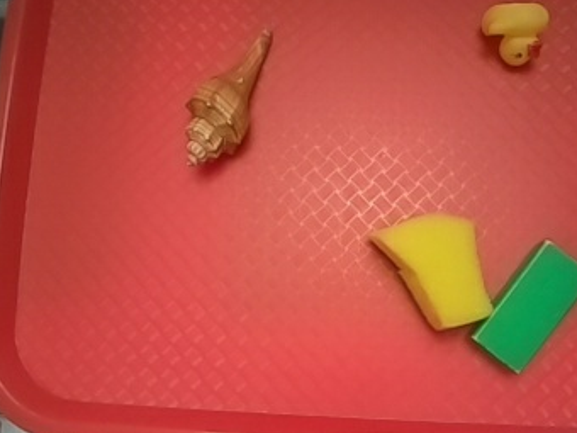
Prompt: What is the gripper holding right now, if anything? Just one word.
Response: Nothing

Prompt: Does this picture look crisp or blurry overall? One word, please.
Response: Blurry

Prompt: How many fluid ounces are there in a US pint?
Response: 16 fluid ounces

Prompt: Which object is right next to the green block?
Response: The yellow curved piece is right next to the green block.

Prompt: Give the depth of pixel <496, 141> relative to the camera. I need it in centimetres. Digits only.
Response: 29.7

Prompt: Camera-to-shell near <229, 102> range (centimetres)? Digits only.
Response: 28.9

